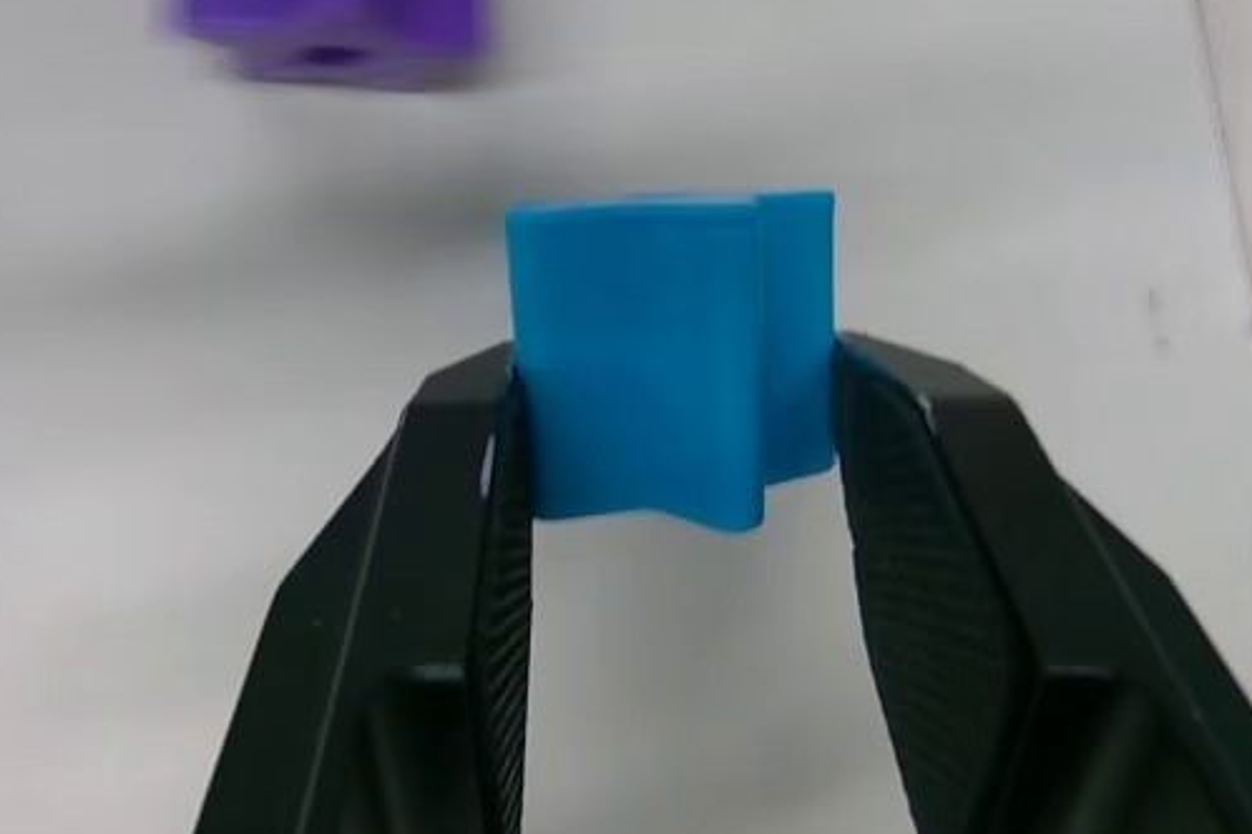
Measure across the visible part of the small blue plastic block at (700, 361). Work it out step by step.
Physical size ≈ 3.1 cm
Edge pixels: (516, 361), (830, 361)
Size in the image = 830 - 516 = 314 px
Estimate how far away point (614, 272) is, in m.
0.09
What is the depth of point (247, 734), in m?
0.06
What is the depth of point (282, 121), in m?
0.13
